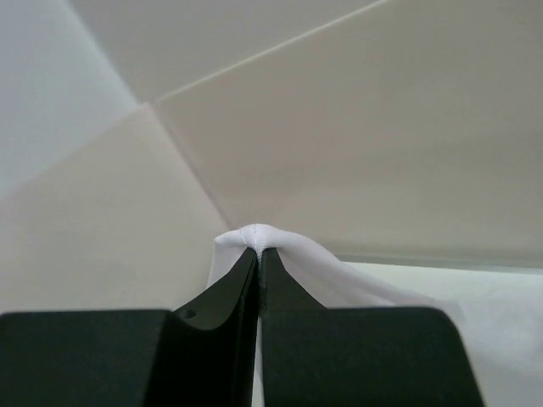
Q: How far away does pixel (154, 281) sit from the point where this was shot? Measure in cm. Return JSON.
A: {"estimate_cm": 91.6}
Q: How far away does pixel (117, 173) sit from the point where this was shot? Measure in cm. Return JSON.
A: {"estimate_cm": 84.0}
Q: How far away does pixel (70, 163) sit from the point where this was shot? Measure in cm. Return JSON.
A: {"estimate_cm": 75.5}
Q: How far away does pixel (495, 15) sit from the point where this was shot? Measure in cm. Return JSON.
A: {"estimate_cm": 42.3}
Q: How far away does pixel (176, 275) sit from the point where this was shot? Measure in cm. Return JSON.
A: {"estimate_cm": 97.1}
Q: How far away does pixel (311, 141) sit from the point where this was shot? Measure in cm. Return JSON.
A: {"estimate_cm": 70.7}
